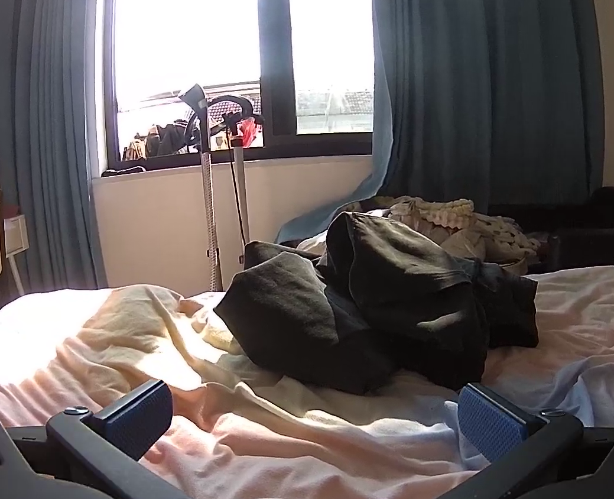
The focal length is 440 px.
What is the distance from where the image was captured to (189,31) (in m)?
1.879

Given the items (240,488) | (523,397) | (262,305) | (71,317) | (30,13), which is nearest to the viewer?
(240,488)

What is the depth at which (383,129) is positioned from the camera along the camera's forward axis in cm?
171.5

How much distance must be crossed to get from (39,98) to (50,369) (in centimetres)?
167.2

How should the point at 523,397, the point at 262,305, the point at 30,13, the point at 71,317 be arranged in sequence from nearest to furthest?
the point at 523,397 → the point at 262,305 → the point at 71,317 → the point at 30,13

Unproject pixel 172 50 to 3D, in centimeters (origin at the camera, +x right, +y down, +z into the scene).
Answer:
(-63.9, -95.5, 189.7)

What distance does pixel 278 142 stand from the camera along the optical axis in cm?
192.0

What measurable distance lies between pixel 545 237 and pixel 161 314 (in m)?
1.584

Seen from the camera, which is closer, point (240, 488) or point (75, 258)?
point (240, 488)

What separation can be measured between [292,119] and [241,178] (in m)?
0.592

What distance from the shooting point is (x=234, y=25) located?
187.7 cm

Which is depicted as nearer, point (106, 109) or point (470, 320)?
point (470, 320)

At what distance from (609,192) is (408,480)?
196.6cm

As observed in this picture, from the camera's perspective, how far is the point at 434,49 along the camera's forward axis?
1.688m

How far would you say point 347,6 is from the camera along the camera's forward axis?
1841 millimetres

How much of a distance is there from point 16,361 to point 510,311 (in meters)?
0.664

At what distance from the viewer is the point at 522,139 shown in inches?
70.95

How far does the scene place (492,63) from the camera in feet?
5.642

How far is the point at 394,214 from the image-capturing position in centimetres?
140.6

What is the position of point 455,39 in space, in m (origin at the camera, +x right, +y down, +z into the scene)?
(0.631, -0.916, 1.687)

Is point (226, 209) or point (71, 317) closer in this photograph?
point (71, 317)

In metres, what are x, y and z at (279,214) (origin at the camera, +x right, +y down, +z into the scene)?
(-0.118, -0.147, 1.877)

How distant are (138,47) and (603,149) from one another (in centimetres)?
231.8
